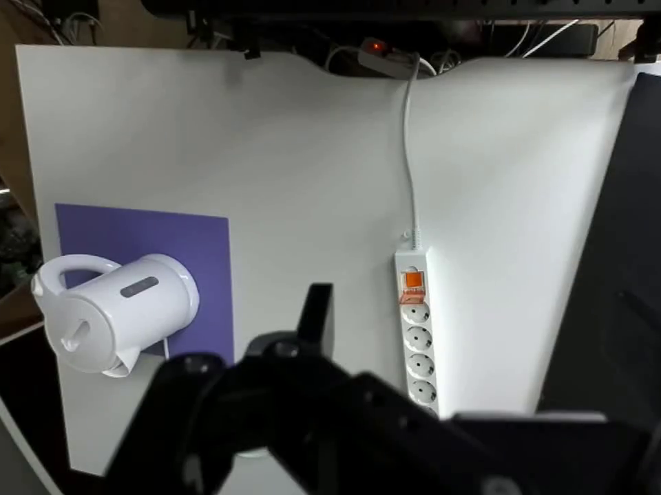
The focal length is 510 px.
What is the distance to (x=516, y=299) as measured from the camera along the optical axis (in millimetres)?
690

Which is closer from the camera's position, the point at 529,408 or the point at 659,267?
the point at 659,267

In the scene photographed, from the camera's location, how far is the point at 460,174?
2.198ft

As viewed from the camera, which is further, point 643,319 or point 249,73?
point 249,73

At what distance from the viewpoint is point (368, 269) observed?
0.747 meters

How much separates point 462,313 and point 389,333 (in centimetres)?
11.6

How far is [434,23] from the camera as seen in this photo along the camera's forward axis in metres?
0.619

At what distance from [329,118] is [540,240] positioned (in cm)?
33.4

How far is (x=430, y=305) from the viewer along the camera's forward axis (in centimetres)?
69.4

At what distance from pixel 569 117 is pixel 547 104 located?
3.2cm

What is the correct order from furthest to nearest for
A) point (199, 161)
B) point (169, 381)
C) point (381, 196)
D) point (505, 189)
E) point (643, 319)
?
point (199, 161) → point (381, 196) → point (505, 189) → point (643, 319) → point (169, 381)

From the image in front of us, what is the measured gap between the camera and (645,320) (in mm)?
130

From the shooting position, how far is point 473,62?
0.631 meters

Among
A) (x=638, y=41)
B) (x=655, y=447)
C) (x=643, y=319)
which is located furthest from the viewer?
(x=638, y=41)

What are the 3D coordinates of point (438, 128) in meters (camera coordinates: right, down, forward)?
(0.145, -0.159, 0.663)

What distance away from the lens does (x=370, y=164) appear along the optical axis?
0.705 m

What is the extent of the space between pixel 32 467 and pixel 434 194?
1328mm

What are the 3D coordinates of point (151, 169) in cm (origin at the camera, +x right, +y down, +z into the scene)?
(-27.7, -12.2, 81.8)

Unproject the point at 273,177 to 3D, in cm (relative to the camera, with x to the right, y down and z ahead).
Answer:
(-8.2, -10.4, 75.7)

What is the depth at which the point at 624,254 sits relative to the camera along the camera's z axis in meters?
0.628

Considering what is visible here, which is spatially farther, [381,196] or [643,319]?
[381,196]

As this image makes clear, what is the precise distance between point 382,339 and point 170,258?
36.8cm

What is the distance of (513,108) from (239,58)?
0.384 m
